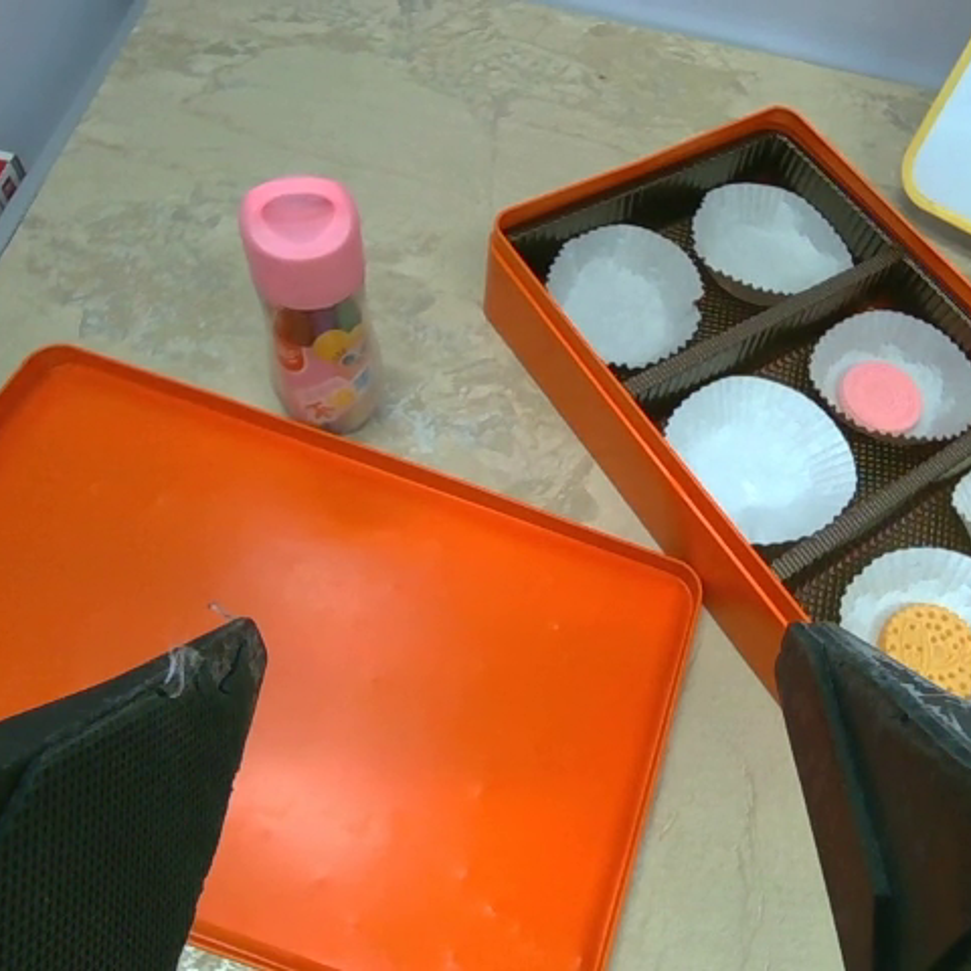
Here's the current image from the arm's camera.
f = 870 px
Q1. Distance check: which is closer to the gripper's fingertips, the pink cookie or the round biscuit?
A1. The round biscuit.

Q2. The orange lid or the pink-capped bottle: which is closer to the fingertips of the gripper?
A2. The pink-capped bottle.

Q3. Getting the orange box at pixel (607, 435) to the orange lid means moving it which way on screen, right or left?
A3. Left.

Q4. Judging by the image, which way, down or up, should the orange box at pixel (607, 435) go to reach the round biscuit?
A4. Down.

Q5. Would moving the gripper ahead by 8 centimeters leave its fingertips short of the orange box at pixel (607, 435)? (yes/no)
A5. Yes.

